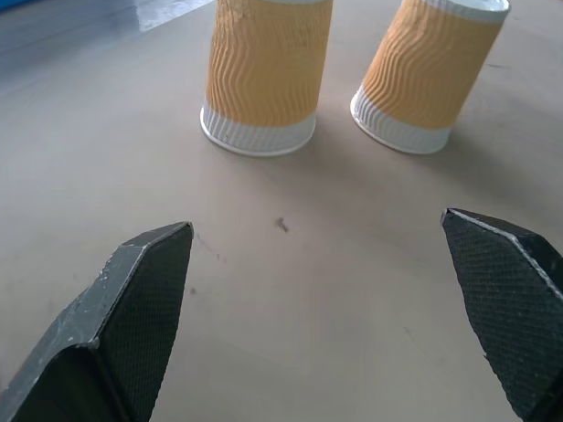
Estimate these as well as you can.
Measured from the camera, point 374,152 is 22 centimeters away.
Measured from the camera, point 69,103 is 20 centimeters away.
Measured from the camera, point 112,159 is 18 centimeters away.
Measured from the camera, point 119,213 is 16 centimeters away.
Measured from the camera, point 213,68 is 18 centimeters away.
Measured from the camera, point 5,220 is 15 centimeters away.
